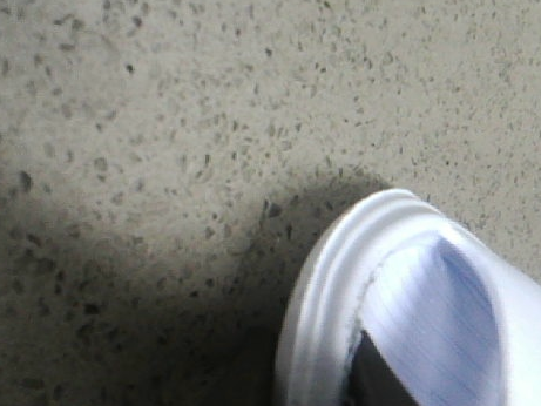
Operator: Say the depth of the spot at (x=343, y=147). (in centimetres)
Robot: roughly 15.1 cm
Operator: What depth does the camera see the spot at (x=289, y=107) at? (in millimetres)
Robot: roughly 138 mm
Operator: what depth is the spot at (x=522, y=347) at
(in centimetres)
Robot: roughly 12.5 cm
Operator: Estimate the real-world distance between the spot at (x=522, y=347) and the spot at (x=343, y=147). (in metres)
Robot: roughly 0.065 m
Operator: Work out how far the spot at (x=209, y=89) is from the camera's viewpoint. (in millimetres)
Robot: roughly 123 mm
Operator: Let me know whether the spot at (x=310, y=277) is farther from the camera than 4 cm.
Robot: yes
